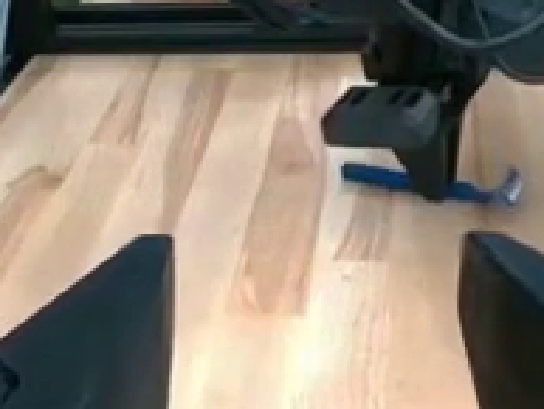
Q1. Could you tell me how far apart pixel (102, 277) and pixel (418, 212) really are?
A1. about 48.1 centimeters

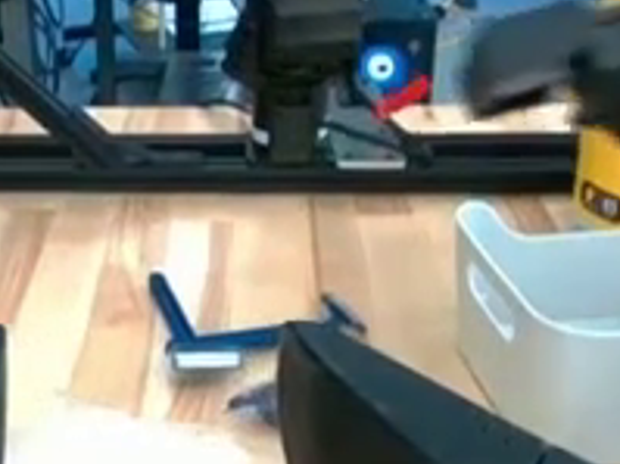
Q2. Could you tell me how far apart pixel (518, 378) and pixel (556, 163) really are?
A2. about 31.2 centimeters

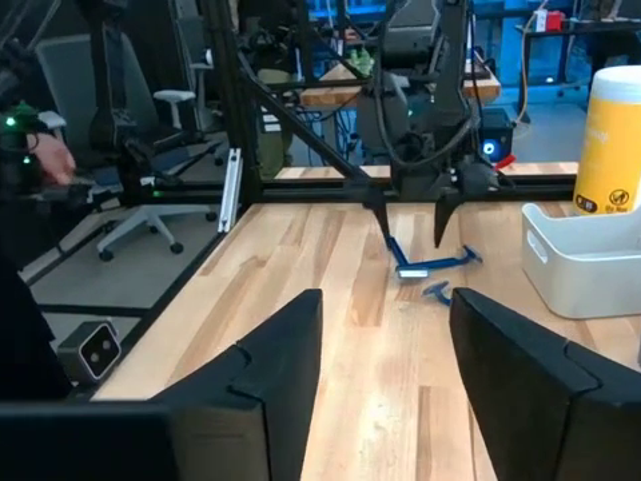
Q3. Could you tell me how far apart pixel (548, 76) and pixel (225, 56) really are?
A3. about 414.4 centimeters

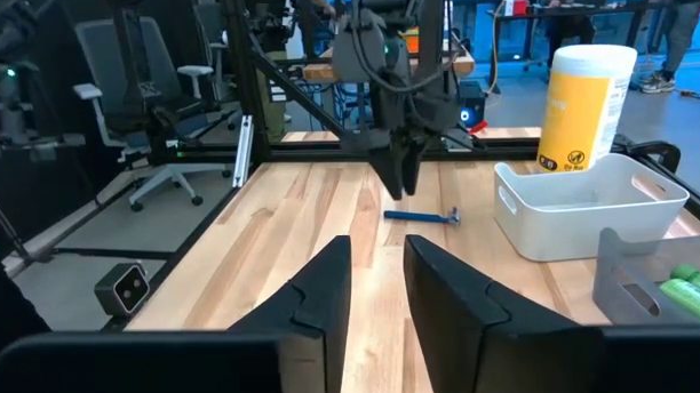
Q4. Could you tell me how far apart pixel (100, 77) and pixel (303, 155) really are?
A4. about 182.6 centimeters

